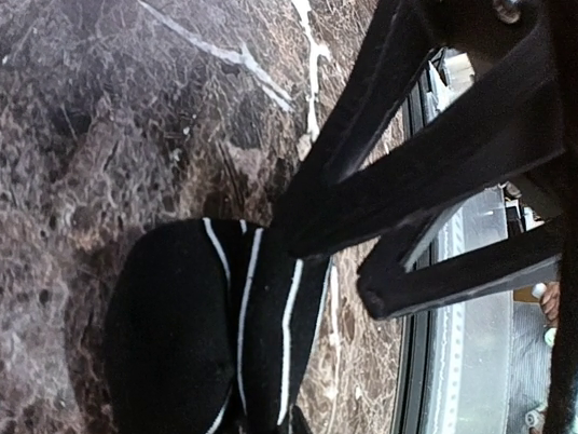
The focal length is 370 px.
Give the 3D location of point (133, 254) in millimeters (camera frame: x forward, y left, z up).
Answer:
(80, 36, -9)

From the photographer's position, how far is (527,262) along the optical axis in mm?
74

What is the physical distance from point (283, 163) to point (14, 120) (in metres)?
0.089

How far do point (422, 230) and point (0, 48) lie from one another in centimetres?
11.3

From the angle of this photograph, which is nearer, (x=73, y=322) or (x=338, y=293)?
(x=73, y=322)

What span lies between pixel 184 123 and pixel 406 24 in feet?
0.212

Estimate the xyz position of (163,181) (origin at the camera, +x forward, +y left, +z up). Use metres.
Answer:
(0.092, 0.032, 0.009)

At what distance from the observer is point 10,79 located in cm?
6.2

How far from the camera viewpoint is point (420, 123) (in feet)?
0.914

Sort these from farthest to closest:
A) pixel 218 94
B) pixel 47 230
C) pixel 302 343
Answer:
pixel 218 94, pixel 302 343, pixel 47 230

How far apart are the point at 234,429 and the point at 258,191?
72 mm

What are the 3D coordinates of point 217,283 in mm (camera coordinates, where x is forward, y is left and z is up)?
(88, 17, -16)

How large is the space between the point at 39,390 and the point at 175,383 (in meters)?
0.031

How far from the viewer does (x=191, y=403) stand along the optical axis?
0.076 m

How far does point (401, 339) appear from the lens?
187mm

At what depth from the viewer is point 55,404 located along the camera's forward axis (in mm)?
60

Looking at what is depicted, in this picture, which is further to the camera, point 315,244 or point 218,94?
point 218,94

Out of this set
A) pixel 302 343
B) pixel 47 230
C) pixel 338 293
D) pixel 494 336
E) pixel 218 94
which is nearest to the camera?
pixel 47 230

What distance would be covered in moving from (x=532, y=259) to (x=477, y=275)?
14 millimetres

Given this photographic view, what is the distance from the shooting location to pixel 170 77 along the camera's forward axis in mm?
99

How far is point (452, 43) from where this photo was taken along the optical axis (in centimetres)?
7.6

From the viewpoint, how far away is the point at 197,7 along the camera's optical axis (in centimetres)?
11.1

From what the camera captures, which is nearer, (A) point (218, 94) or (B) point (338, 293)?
(A) point (218, 94)
